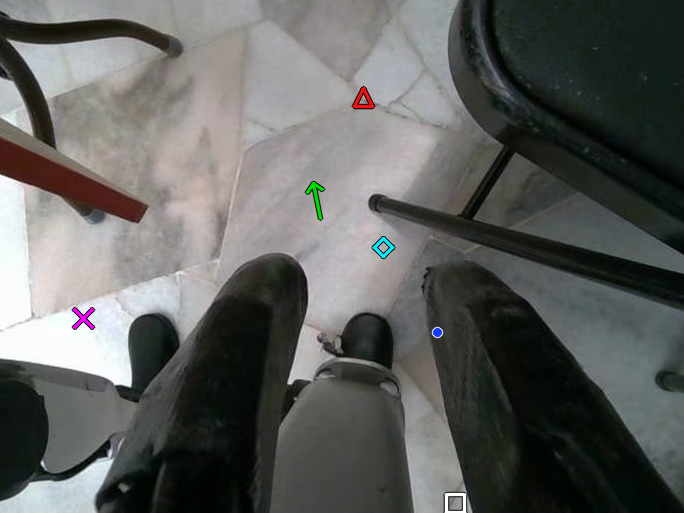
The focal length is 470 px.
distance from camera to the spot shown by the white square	63cm
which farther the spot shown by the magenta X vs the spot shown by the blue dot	the spot shown by the magenta X
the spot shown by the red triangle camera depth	66cm
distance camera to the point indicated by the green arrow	66cm
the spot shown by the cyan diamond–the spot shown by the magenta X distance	44cm
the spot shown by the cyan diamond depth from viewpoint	65cm
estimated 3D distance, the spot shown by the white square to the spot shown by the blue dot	63cm
